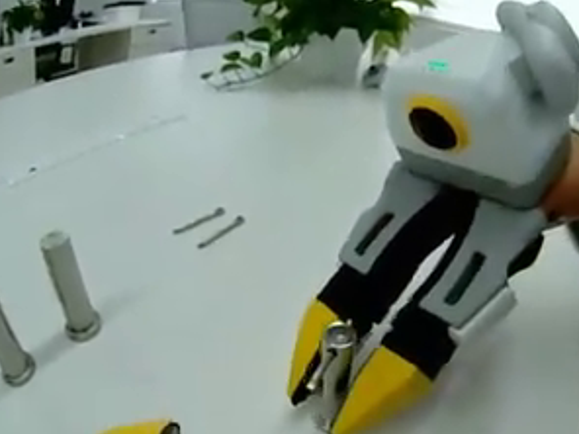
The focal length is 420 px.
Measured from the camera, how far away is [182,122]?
1.953 feet

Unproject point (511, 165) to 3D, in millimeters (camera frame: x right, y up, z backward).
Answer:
(83, 21, -141)

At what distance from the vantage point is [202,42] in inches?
53.92

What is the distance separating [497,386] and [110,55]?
11.721ft

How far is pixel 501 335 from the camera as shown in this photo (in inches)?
9.43

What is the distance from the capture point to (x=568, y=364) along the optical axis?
21.2 cm

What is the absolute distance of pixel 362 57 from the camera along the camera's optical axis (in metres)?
0.959

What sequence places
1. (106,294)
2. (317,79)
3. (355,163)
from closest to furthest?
(106,294)
(355,163)
(317,79)

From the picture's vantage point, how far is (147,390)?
20.3 cm

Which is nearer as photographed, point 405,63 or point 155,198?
point 405,63

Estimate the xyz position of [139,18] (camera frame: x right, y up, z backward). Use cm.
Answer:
(-157.1, 188.5, -353.5)

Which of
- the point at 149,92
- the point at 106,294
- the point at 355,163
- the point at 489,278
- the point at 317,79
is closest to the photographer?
the point at 489,278

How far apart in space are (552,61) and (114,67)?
1154 millimetres

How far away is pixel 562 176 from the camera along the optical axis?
0.533 feet

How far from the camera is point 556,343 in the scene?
0.230 metres

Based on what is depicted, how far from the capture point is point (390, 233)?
192 mm

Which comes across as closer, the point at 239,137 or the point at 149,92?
the point at 239,137

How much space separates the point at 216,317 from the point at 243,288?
0.033 meters

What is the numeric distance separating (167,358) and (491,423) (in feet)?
0.607

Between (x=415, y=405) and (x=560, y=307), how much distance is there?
16.0 centimetres

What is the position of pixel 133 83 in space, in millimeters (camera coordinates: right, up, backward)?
(-359, 291, -844)

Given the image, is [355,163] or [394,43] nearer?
[355,163]
